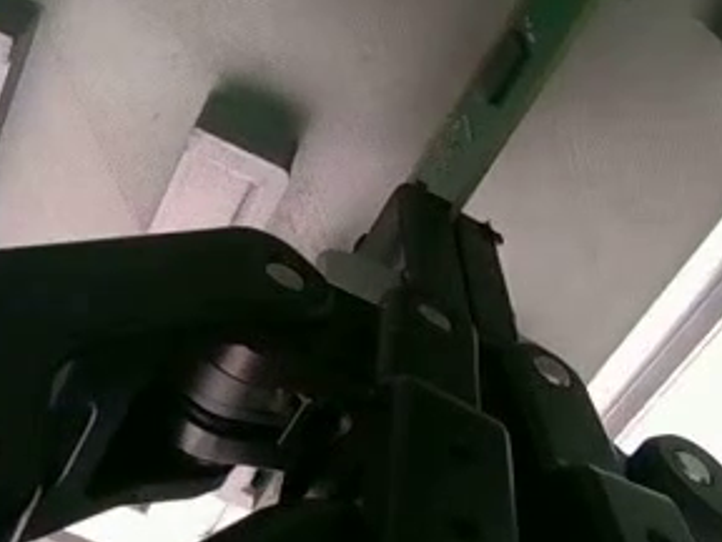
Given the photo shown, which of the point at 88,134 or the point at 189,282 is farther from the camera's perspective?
the point at 88,134

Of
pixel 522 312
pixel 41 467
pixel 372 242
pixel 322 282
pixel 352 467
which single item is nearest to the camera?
pixel 41 467

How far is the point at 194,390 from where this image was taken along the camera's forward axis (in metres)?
0.11

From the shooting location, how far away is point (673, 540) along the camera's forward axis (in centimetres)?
9.5

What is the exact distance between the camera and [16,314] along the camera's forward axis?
0.291ft

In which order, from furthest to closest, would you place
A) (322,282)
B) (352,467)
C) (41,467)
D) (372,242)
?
(372,242) → (322,282) → (352,467) → (41,467)

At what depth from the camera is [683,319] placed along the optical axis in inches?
7.76

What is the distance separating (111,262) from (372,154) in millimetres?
77

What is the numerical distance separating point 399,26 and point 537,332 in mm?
65

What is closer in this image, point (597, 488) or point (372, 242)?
point (597, 488)

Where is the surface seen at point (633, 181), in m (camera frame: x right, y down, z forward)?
(0.048, -0.015, 0.174)

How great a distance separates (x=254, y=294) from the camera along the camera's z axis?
0.363ft

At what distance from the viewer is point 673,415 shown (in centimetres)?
20.8

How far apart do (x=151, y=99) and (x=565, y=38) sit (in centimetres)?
7.0

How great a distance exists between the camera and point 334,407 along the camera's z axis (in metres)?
0.11

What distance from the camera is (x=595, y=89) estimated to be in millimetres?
166

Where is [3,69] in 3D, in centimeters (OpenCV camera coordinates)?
(-5.7, -3.2, 15.8)

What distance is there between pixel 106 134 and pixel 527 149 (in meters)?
0.07

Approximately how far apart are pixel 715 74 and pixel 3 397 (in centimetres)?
12.9

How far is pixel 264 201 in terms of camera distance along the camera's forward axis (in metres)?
0.17

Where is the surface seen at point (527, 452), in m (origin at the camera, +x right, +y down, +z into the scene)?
(0.019, 0.021, 0.113)

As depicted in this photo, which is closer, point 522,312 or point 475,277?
point 475,277
